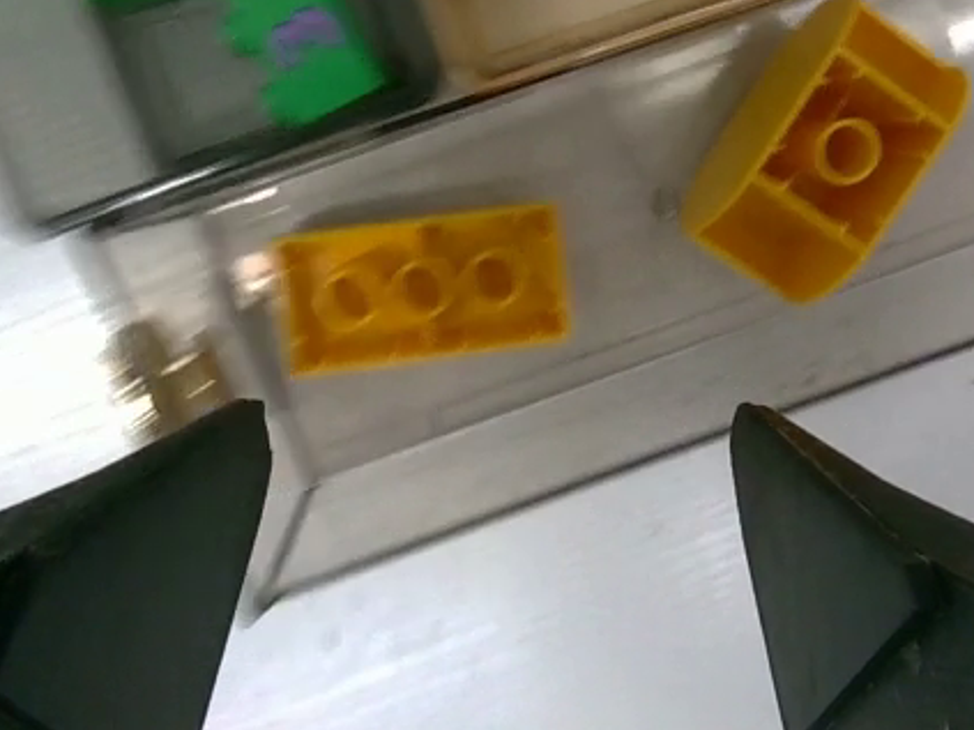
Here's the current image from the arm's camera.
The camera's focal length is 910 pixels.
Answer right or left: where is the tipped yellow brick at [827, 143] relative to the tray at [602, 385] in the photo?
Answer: Right.
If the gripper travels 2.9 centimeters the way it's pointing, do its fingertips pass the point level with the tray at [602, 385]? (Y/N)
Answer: N.
